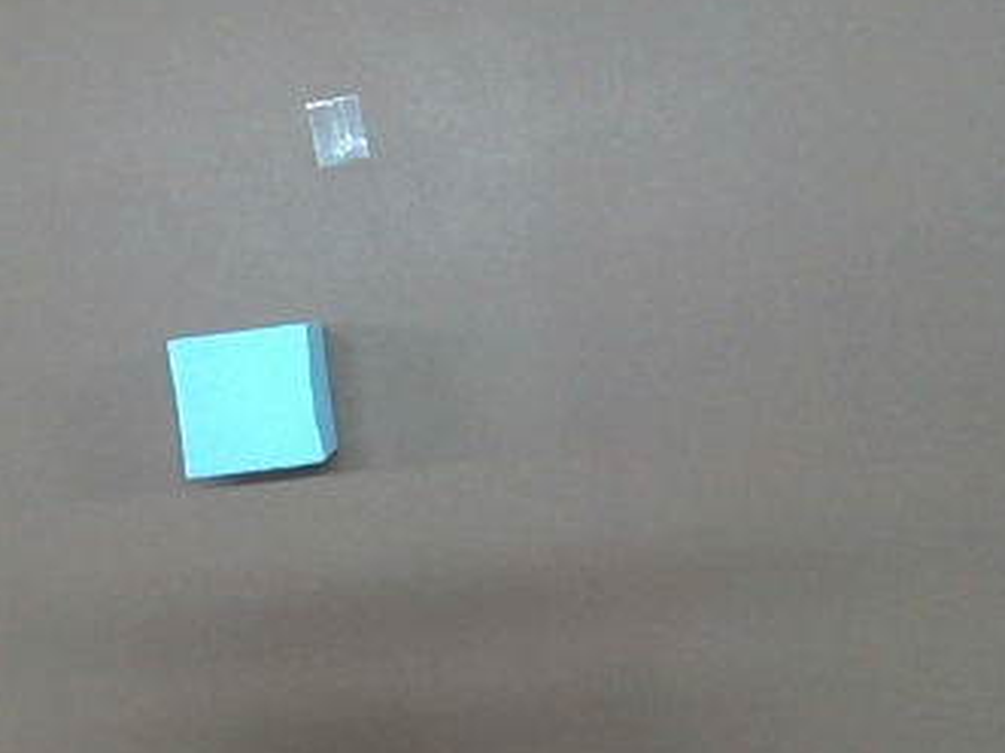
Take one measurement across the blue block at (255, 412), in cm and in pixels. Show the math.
Physical size ≈ 6.3 cm
Endpoints: (244, 328), (264, 475)
Size in the image = √((264 - 244)² + (475 - 328)²) = 148 px
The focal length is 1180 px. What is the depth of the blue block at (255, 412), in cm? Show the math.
Distance = focal length · physical size / size in the image = 1180 · 6.3 / 148 = 50.2 cm
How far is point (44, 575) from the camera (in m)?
0.565
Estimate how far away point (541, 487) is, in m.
0.547
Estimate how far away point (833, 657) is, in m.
0.545
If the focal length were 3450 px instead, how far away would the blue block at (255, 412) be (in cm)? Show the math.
Distance = focal length · physical size / size in the image = 3450 · 6.3 / 148 = 146.9 cm
